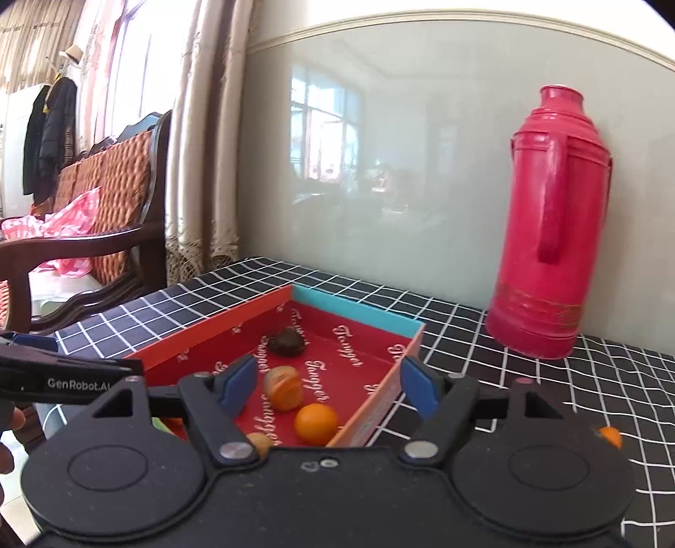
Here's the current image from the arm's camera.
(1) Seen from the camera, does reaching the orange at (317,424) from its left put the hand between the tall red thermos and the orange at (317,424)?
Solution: No
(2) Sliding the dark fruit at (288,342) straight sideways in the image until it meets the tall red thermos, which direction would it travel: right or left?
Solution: Right
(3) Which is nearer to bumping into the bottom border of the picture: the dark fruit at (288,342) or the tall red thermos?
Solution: The dark fruit
